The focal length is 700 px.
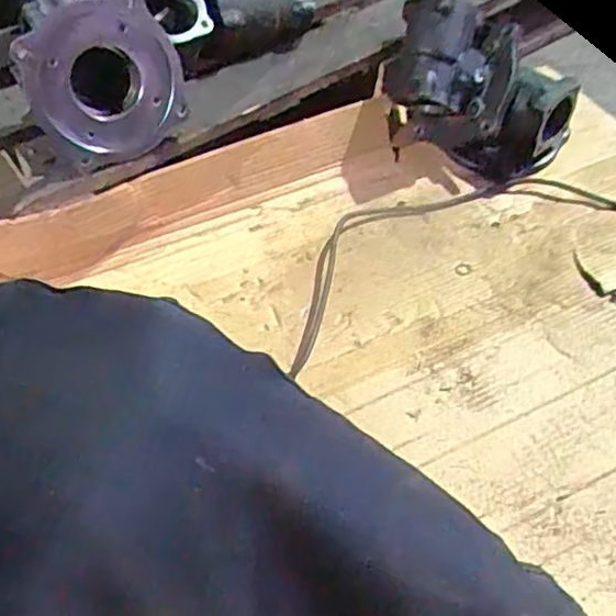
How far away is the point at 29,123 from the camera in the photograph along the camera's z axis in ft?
2.593

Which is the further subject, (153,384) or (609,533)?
(609,533)

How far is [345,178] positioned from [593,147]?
29.7 centimetres

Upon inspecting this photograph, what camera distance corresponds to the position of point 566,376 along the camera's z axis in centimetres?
66.9

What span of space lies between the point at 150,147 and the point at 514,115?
1.317ft

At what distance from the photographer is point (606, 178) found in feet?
2.649

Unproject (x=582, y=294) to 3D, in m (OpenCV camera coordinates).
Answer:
(0.277, -0.013, 0.710)

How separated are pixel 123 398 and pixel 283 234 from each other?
62.2cm

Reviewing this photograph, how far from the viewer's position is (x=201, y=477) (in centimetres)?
22.3

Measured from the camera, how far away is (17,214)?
0.715 m

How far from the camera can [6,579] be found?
213 mm

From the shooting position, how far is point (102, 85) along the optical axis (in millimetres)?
751

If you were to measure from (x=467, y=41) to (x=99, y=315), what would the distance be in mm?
638

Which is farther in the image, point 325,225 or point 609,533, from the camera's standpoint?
point 325,225

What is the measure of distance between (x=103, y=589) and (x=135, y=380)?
66mm

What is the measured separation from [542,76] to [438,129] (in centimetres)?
12.7

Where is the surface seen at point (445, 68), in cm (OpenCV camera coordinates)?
(14.6, -25.4, 74.4)

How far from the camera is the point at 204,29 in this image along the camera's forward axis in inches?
29.45

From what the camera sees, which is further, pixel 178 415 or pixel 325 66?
pixel 325 66

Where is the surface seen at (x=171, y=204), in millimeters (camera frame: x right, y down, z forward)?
(-154, -117, 792)

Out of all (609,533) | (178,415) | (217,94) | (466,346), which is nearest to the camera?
(178,415)

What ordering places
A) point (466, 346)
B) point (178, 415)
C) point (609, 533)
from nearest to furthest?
point (178, 415)
point (609, 533)
point (466, 346)

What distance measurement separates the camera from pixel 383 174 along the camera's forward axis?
2.845 ft
